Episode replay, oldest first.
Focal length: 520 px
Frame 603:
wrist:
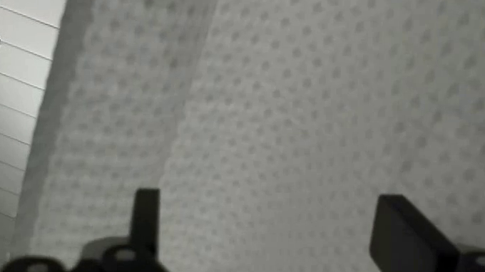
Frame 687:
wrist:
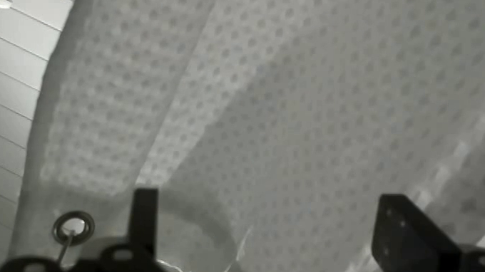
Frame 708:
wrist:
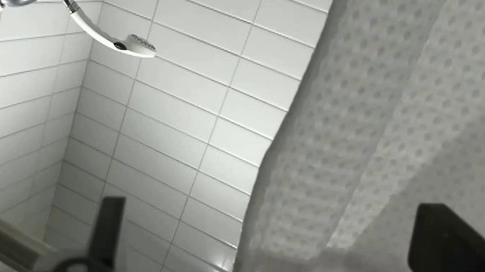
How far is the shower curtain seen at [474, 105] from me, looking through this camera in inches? The z-distance from the camera to the shower curtain seen at [474, 105] is 11 inches.
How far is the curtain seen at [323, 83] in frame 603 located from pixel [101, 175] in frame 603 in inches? As the crow flies, the curtain seen at [323, 83] in frame 603 to pixel [101, 175] in frame 603 is 4 inches.
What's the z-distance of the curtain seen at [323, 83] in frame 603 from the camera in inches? From the lens, the curtain seen at [323, 83] in frame 603 is about 8 inches away.
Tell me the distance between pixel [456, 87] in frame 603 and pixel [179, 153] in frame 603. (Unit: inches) The Euclidean distance from pixel [456, 87] in frame 603 to pixel [179, 153] in frame 603 measures 4 inches.
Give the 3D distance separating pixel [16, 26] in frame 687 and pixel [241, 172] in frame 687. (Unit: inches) The straight-line distance between pixel [16, 26] in frame 687 and pixel [241, 172] in frame 687 is 41 inches.
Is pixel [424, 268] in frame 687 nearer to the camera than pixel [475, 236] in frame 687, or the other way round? Of pixel [424, 268] in frame 687 and pixel [475, 236] in frame 687, the one nearer the lens is pixel [424, 268] in frame 687.
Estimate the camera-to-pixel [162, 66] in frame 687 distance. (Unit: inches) From the lens, pixel [162, 66] in frame 687 is about 9 inches away.
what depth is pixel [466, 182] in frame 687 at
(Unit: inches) Measured from the camera, pixel [466, 182] in frame 687 is 8 inches away.
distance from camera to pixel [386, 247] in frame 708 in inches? The range from the camera to pixel [386, 247] in frame 708 is 11 inches.
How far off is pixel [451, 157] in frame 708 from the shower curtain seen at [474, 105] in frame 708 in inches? The real-world distance between the shower curtain seen at [474, 105] in frame 708 and pixel [451, 157] in frame 708 is approximately 1 inch.
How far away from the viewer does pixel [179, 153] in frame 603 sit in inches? Looking through the camera, pixel [179, 153] in frame 603 is about 9 inches away.
